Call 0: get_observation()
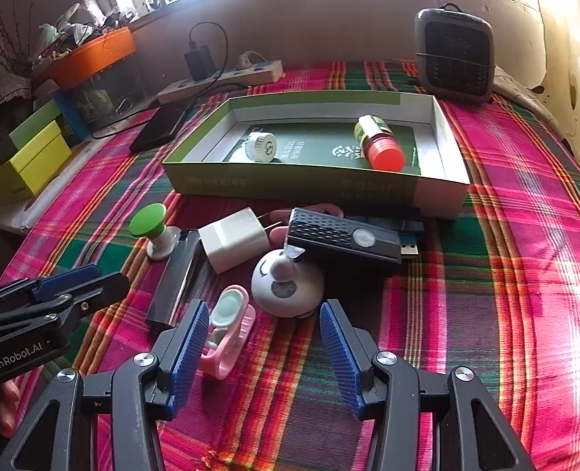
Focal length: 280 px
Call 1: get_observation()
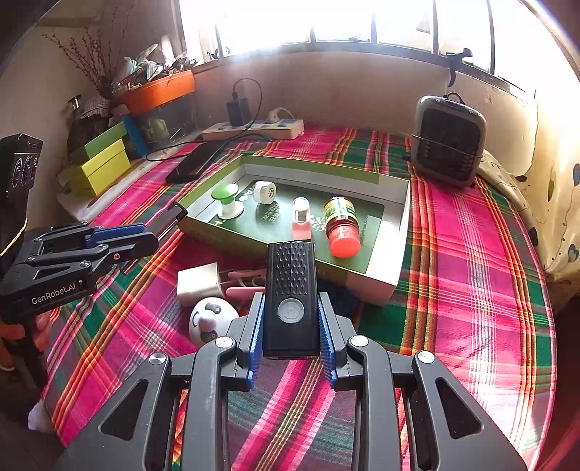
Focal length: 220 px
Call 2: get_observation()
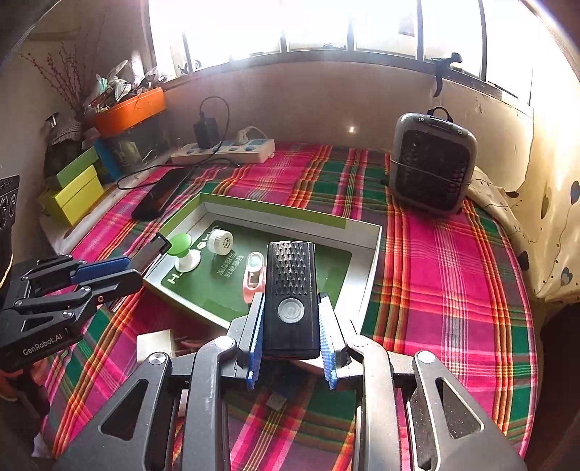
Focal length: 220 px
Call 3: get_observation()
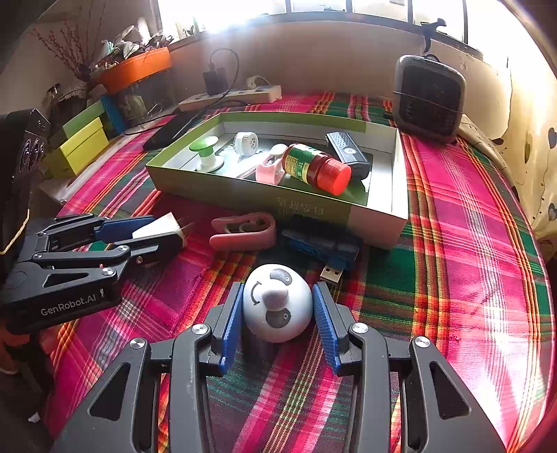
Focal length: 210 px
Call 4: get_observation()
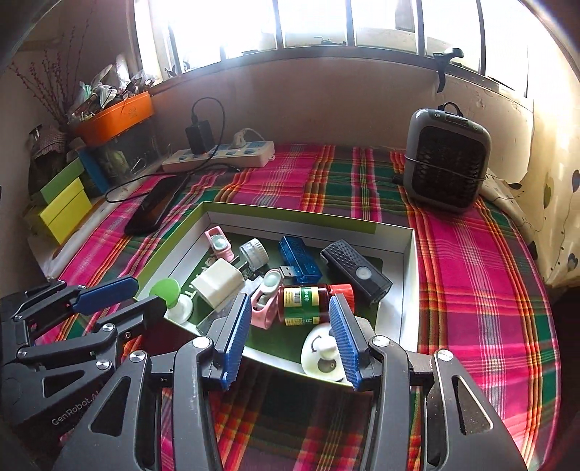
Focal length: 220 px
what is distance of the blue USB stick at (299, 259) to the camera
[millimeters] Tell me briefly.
The depth is 198 millimeters.
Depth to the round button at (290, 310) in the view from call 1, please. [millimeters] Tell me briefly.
It's roughly 105 millimeters from the lens.
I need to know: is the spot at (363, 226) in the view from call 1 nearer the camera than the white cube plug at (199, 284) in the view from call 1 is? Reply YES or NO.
NO
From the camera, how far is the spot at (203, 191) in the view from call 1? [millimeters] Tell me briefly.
Depth: 269 millimeters.
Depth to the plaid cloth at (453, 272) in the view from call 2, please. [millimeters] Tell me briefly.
Its depth is about 203 millimeters.
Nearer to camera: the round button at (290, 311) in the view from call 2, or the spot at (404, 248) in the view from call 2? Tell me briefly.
The round button at (290, 311) in the view from call 2, it seems.
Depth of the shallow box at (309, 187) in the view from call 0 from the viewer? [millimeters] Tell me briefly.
Its depth is about 192 millimeters.
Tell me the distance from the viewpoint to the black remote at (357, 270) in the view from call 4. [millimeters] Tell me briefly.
About 178 millimeters.
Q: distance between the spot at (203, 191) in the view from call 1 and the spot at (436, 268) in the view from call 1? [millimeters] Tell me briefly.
It comes to 286 millimeters.
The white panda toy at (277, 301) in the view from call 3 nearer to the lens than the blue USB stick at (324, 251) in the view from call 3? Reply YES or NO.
YES
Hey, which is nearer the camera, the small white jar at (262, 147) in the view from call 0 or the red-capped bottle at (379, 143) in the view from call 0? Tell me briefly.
The red-capped bottle is closer.
